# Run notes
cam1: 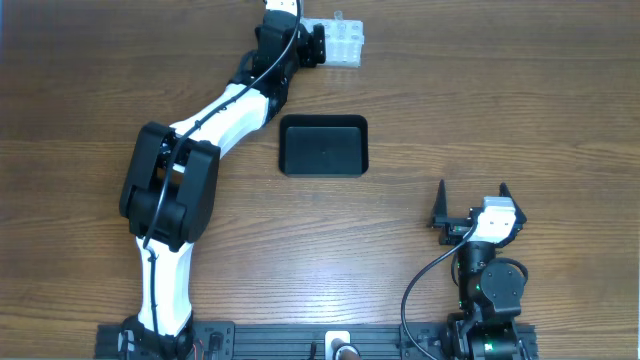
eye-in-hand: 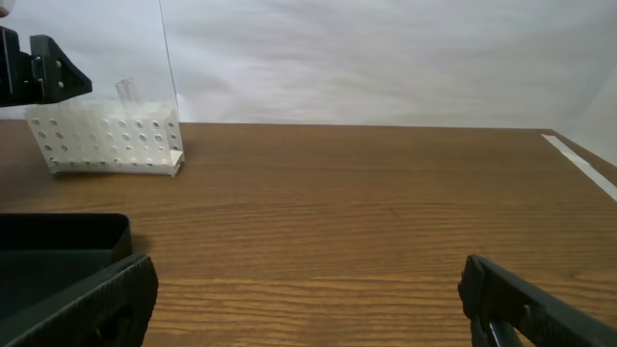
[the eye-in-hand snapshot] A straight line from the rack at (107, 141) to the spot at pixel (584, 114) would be 898 millimetres long.
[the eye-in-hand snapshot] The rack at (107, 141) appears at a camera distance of 430 millimetres.
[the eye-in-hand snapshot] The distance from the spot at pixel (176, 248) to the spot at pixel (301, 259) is 134 millimetres.
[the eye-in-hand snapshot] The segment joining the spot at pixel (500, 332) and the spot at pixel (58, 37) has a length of 704 millimetres.
